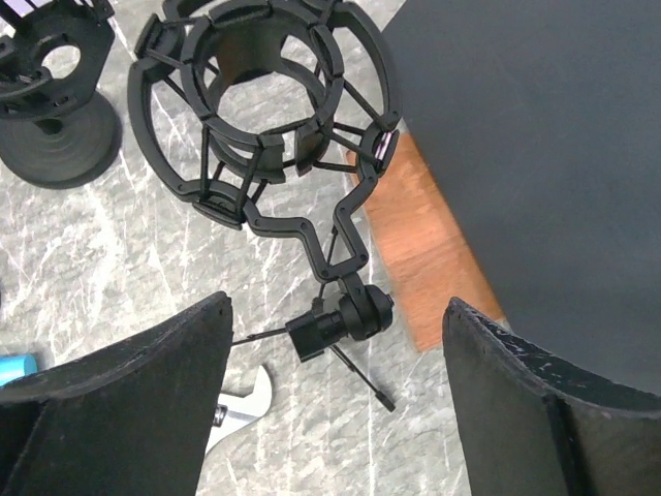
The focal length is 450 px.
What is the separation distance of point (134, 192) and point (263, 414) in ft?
0.820

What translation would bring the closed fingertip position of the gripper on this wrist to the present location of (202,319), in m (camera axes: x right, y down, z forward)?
(-0.037, 0.001, -0.027)

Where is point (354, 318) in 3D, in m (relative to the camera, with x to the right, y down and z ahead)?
(0.008, 0.023, 0.146)

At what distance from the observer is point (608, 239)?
333mm

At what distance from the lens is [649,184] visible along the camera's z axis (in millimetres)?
300

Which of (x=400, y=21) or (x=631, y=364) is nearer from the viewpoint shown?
(x=631, y=364)

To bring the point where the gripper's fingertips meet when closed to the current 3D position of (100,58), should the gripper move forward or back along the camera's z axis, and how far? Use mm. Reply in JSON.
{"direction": "forward", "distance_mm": 140}

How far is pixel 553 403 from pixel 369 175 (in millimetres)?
107

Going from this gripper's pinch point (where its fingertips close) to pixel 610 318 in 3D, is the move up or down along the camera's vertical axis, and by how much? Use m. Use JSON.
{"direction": "down", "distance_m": 0.040}

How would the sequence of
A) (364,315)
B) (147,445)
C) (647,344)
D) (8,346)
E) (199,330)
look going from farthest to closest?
(8,346) → (647,344) → (364,315) → (199,330) → (147,445)

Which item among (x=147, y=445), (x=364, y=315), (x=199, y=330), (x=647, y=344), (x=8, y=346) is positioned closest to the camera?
(x=147, y=445)

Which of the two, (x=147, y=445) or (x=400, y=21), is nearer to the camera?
(x=147, y=445)

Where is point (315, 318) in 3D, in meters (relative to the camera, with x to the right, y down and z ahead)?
(-0.005, 0.023, 0.148)

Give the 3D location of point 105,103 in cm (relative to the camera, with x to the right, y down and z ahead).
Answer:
(-22.0, -14.2, 44.9)

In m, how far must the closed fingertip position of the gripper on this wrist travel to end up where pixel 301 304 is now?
0.301

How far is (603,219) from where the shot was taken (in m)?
0.331

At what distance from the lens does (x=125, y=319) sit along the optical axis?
427 millimetres

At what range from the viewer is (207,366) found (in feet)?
0.407

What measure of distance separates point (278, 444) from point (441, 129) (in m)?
0.338

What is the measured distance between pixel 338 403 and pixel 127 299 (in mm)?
224

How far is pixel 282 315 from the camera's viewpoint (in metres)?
0.442

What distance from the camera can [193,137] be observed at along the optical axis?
0.466 m

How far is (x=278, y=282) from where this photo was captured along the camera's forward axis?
448 mm

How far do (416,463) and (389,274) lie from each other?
187mm

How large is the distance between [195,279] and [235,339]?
2.76 inches

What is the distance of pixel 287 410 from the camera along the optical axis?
0.426 m

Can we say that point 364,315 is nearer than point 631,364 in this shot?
Yes
